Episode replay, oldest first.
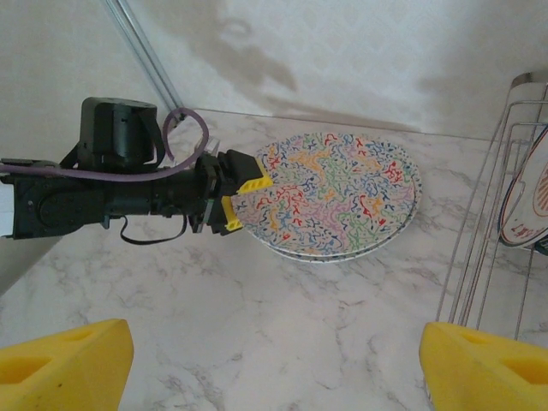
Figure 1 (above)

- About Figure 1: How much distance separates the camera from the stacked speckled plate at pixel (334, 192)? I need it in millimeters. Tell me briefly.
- It's 490 mm away.
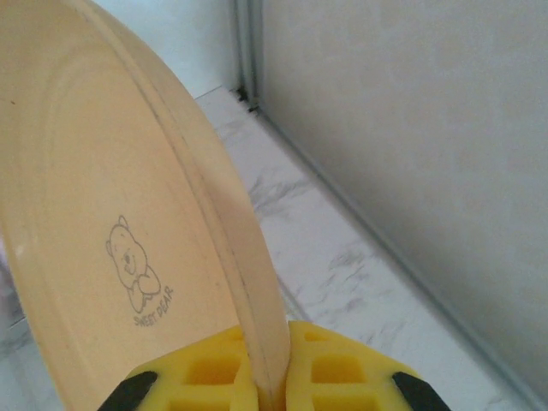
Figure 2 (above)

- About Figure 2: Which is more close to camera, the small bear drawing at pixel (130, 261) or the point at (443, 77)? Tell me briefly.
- The small bear drawing at pixel (130, 261) is nearer the lens.
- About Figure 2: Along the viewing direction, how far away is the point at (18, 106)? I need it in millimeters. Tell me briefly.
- Its depth is about 141 mm.
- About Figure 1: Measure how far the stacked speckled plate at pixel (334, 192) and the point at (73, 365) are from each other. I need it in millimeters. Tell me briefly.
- Roughly 444 mm in a straight line.
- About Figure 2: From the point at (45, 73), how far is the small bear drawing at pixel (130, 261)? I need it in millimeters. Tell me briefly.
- The distance is about 78 mm.
